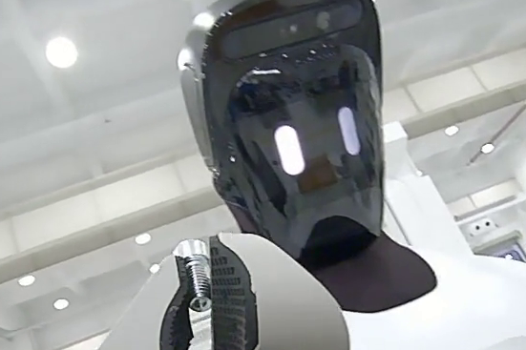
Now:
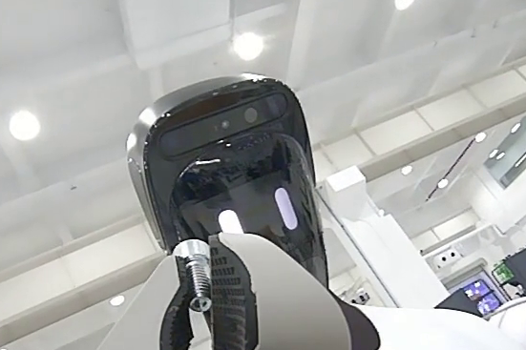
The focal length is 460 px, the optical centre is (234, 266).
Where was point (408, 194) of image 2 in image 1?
[449, 156]
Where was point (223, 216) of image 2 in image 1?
[281, 134]
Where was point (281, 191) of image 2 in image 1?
[346, 111]
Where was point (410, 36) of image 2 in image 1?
out of view
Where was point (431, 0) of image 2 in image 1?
out of view
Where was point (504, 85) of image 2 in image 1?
out of view
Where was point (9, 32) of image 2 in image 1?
out of view
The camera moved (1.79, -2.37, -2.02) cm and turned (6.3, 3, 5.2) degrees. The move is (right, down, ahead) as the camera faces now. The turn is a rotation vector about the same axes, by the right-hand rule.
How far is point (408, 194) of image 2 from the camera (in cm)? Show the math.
In image 1: (449, 156)
Lens distortion: too large to triangulate
Depth by eye ≈ 710.9 cm
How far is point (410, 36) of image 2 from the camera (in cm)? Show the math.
In image 1: out of view, so can't triangulate
Depth by eye ≈ 524.9 cm
